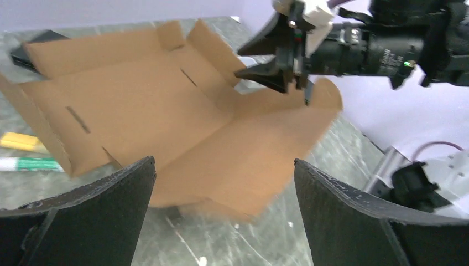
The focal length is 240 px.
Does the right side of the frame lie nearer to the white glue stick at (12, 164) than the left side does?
no
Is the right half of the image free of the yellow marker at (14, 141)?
yes
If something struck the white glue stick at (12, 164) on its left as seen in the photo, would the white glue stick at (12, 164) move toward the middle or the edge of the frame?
the middle
